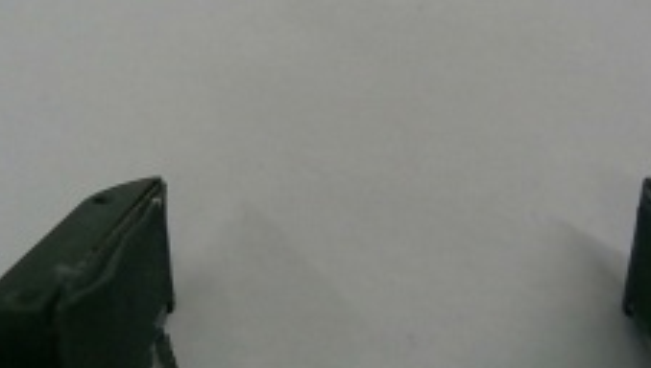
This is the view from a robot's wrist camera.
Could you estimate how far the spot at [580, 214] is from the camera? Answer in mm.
111 mm
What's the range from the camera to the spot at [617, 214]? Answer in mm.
110 mm
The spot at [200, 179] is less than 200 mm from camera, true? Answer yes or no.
yes
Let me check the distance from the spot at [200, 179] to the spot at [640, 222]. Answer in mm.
73 mm
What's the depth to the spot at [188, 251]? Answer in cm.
10.9 cm
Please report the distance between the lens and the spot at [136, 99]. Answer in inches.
4.9 in
